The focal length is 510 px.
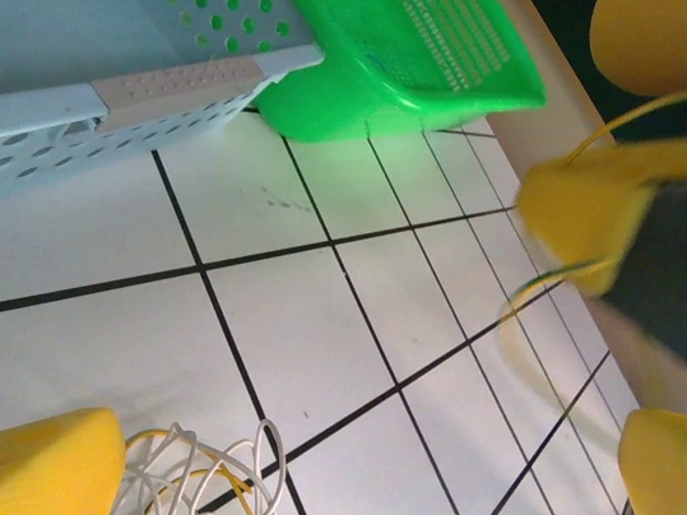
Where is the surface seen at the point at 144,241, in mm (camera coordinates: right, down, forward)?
(-92, -7, 236)

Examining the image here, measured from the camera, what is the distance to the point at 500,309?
1.464ft

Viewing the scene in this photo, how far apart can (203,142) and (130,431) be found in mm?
161

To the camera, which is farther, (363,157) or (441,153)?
(441,153)

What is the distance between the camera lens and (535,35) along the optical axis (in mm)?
661

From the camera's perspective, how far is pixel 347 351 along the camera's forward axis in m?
0.295

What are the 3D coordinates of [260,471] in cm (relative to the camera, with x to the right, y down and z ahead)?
(-3.7, 9.5, 22.6)

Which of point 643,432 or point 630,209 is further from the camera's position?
point 630,209

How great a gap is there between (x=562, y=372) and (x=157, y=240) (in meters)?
0.401

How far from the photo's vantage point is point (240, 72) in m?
0.202

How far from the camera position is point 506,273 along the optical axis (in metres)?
0.488

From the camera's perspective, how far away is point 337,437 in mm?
263

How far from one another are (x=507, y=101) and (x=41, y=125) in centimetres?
34.5

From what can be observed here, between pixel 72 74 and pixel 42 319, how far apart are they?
12.4 centimetres

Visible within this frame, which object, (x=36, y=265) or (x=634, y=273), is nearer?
(x=634, y=273)

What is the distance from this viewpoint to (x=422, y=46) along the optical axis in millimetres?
567

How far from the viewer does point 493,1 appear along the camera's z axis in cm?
53.2

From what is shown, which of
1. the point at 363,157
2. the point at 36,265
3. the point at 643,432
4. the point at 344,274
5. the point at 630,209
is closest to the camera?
the point at 643,432

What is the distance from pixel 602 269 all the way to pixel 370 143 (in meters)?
0.302

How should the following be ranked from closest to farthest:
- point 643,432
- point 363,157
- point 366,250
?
point 643,432 → point 366,250 → point 363,157

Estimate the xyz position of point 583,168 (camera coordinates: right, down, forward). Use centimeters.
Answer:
(7.1, -2.6, 14.5)

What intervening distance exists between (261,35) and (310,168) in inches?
3.87

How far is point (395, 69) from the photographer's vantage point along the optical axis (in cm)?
50.6
